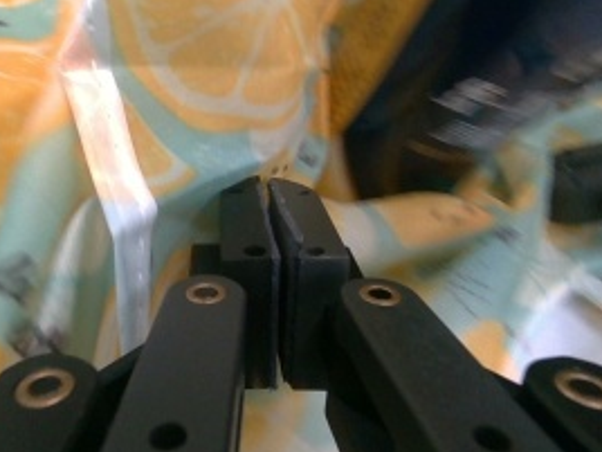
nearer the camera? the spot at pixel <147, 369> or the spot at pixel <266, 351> the spot at pixel <147, 369>
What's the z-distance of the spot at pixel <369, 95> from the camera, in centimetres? 11.8 centimetres
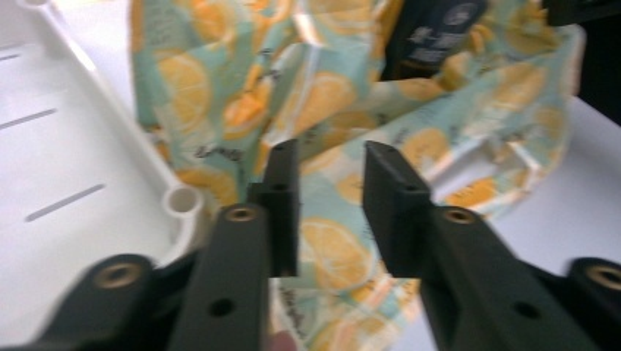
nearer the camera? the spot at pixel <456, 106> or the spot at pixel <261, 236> the spot at pixel <261, 236>
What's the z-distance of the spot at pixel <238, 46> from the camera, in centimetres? 14.8 centimetres
